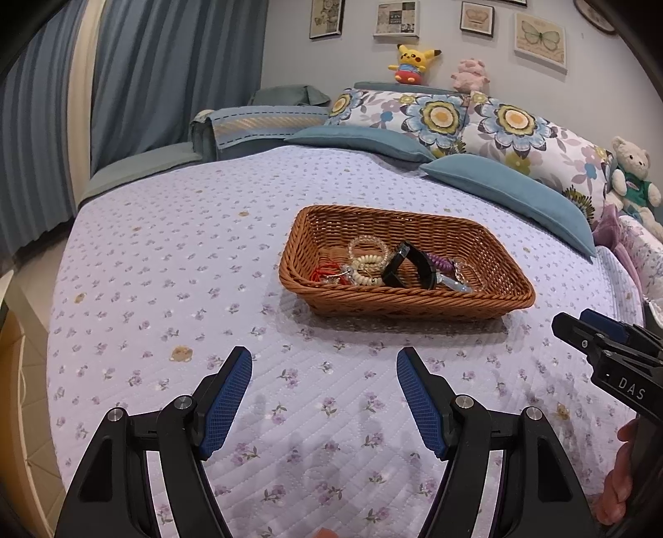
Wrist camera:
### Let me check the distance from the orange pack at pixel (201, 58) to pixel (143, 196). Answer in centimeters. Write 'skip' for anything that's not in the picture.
skip

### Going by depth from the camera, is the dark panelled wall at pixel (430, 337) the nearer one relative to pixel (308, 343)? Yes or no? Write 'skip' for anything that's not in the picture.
skip

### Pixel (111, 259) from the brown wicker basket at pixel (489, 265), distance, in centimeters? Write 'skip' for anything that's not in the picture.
59.0 cm

